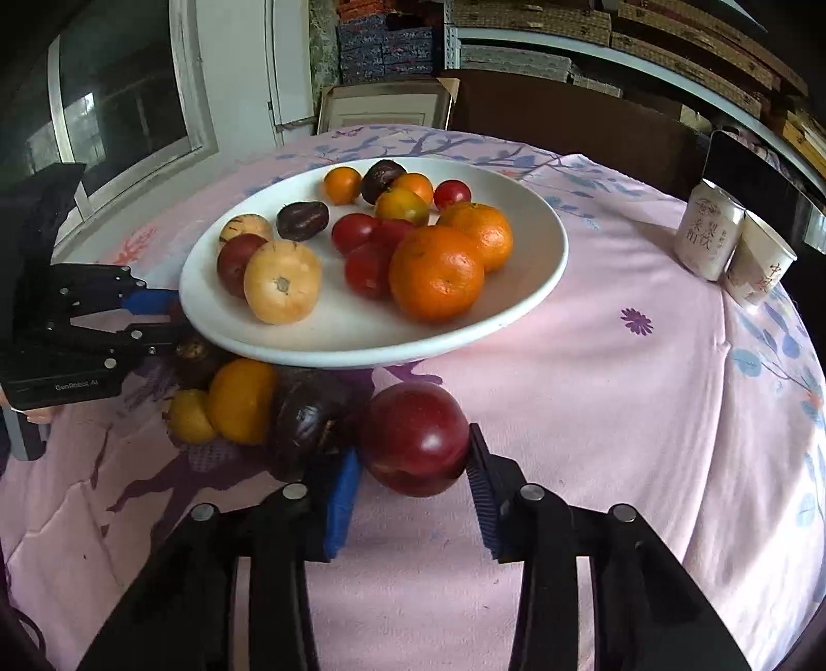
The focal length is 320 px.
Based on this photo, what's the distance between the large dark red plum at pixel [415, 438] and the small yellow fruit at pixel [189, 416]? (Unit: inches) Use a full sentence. The large dark red plum at pixel [415, 438] and the small yellow fruit at pixel [189, 416] sit about 4.0 in from each other.
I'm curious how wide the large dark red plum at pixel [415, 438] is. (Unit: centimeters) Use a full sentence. Edge to edge, the large dark red plum at pixel [415, 438] spans 3.5 cm.
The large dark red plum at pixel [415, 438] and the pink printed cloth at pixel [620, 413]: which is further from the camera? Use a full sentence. Of the large dark red plum at pixel [415, 438] and the pink printed cloth at pixel [620, 413], the one farther from the camera is the pink printed cloth.
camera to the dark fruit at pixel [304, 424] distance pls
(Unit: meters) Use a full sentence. From the viewpoint of this photo, the dark fruit at pixel [304, 424] is 0.095 m away.
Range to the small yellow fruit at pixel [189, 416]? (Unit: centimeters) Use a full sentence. The small yellow fruit at pixel [189, 416] lies at roughly 11.3 cm from the camera.
